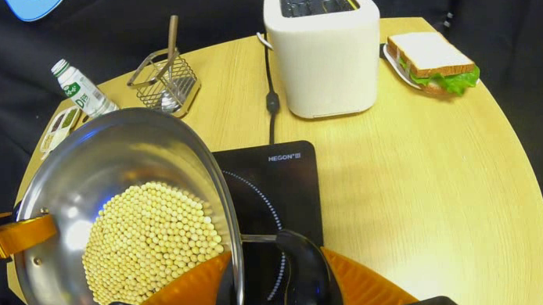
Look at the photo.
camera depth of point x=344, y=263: 12.0cm
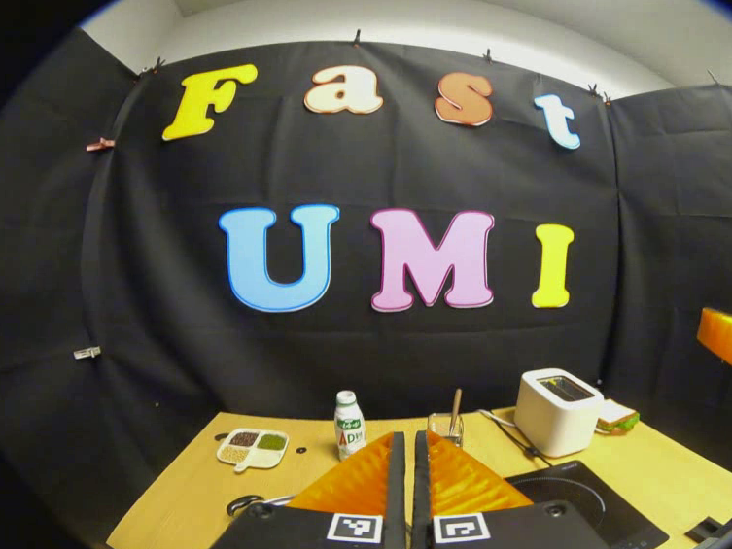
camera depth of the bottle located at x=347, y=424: 54.3cm
